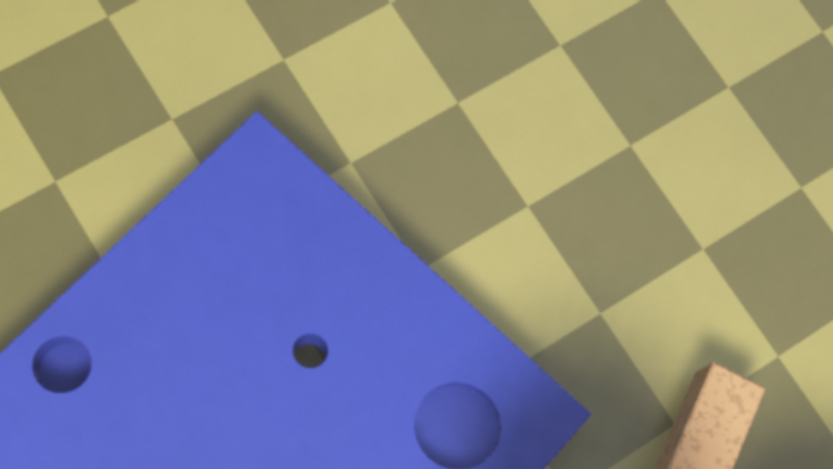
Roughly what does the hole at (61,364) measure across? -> 19 mm.
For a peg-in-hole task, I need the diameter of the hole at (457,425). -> 30 mm.
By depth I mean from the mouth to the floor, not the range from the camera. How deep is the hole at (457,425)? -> 6 mm.
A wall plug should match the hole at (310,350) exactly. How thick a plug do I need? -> 12 mm.
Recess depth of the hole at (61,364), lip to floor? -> 12 mm.
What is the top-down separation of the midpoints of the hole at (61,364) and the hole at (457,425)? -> 134 mm.
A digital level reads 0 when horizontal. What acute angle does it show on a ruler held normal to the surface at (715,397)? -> 90 deg.
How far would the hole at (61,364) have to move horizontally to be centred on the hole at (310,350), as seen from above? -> 83 mm.
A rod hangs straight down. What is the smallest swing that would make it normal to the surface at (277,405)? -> 0 deg.
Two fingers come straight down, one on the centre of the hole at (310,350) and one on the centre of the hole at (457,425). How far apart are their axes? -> 56 mm.
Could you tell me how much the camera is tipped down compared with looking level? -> 71 deg.
